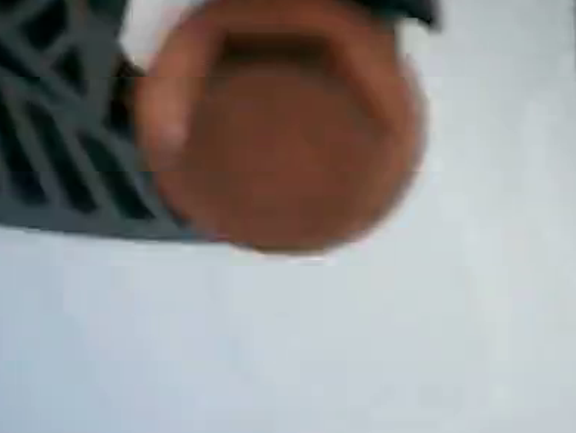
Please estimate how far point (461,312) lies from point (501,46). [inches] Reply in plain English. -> The actual distance between point (461,312) and point (501,46) is close to 3.6 inches.
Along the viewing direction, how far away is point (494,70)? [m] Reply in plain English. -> The z-distance from the camera to point (494,70) is 0.225 metres.
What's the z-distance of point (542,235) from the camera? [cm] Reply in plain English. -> Point (542,235) appears at a camera distance of 22.4 centimetres.
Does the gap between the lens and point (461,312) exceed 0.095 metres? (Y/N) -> Y.
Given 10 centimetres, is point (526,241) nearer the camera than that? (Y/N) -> N.
